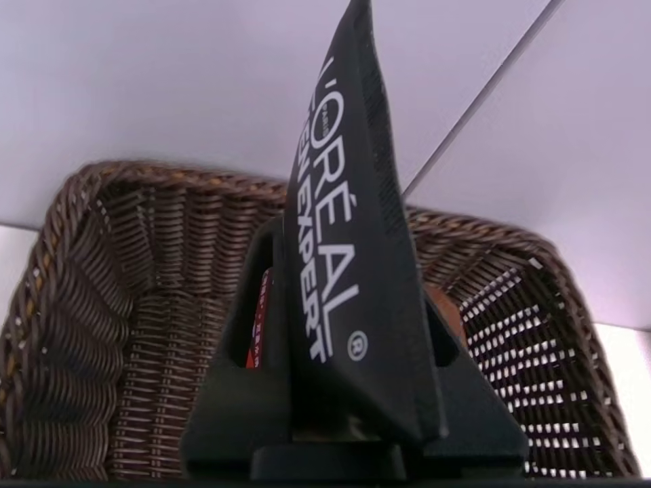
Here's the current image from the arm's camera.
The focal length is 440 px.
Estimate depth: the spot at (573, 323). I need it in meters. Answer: 0.264 m.
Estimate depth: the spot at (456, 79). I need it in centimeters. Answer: 19.6 cm.
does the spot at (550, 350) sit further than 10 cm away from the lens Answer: Yes.
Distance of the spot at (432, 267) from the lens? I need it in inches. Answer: 11.8 in.
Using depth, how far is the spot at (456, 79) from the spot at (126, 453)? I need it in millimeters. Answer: 258 mm.
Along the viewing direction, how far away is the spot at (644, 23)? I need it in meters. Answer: 0.178 m.
